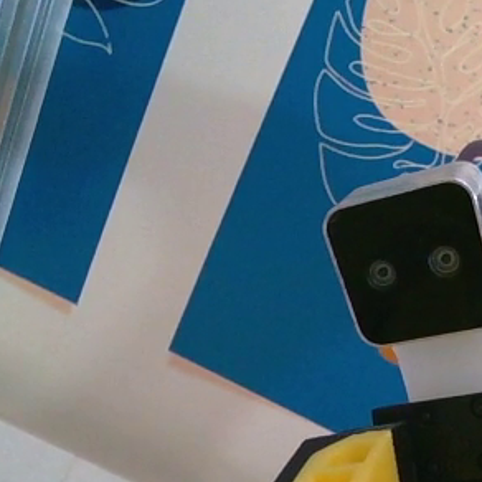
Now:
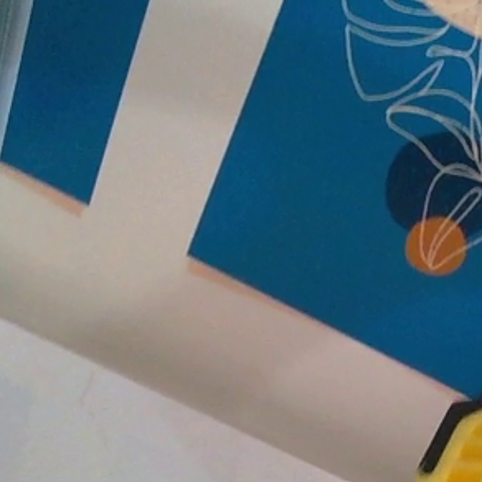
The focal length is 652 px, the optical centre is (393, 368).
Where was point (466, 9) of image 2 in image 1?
[427, 127]
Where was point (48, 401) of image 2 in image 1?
out of view
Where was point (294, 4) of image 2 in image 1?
[272, 124]
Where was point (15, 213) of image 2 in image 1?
[6, 312]
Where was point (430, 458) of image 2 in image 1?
moved
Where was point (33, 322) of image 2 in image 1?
[17, 416]
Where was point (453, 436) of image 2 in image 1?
moved
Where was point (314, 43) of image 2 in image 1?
[290, 158]
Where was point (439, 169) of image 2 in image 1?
hidden
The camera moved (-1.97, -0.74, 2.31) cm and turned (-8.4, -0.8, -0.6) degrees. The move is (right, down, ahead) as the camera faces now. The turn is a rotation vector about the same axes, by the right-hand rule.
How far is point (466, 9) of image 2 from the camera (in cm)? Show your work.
In image 1: (427, 127)
Lens distortion: small
Without the rotation = (427, 127) rotated by (8.4, 0.8, 0.6) degrees = (442, 11)
Disparity in x = 442 - 466 = -24 px
Pixels from centre = 442 - 393 = 49 px
Depth = (focal length · move right - pixels from centre · move ahead) / disparity = (652 · (-1.97) - 49 · 2.31) / (-24) = (-1284.44 - 113.19) / (-24) = -1397.63 / (-24) = 58.2 cm
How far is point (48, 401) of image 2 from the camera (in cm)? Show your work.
In image 1: out of view, so can't triangulate
Depth ≈ 59.8 cm
